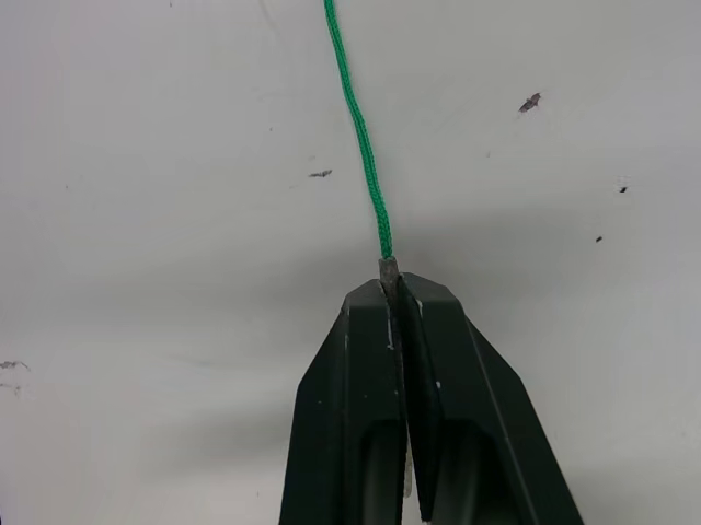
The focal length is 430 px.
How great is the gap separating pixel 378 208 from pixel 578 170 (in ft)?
0.178

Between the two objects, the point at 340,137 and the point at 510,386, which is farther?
the point at 340,137

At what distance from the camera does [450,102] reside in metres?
0.114

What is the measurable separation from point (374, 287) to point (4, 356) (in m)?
0.100

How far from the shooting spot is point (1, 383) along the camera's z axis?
0.110 metres

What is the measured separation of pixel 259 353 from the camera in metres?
0.109

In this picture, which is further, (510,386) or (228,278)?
(228,278)

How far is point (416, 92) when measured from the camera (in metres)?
0.114

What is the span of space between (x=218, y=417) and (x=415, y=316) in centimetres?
6.2

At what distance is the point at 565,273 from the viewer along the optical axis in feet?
0.358

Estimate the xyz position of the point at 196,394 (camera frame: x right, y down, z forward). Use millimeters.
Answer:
(-39, 34, 109)

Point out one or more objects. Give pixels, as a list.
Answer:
- cord (363,132)

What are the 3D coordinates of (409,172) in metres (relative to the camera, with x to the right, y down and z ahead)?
(0.015, -0.022, 0.111)

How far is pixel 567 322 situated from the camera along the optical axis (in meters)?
0.107

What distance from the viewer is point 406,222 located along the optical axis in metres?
0.110

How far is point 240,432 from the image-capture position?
10.7cm
